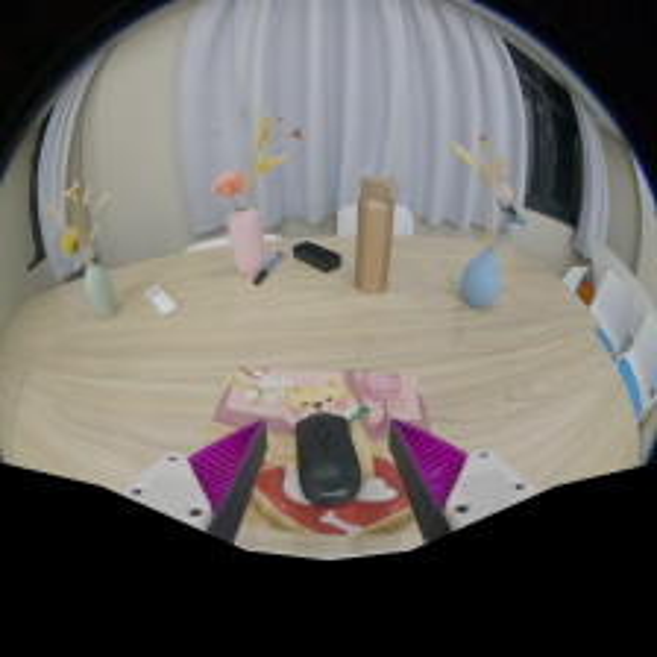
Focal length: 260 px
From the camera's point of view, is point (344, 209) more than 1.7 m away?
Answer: no
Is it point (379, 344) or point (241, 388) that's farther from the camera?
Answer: point (379, 344)
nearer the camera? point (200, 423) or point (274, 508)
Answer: point (274, 508)
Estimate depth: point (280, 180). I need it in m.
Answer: 0.906 m
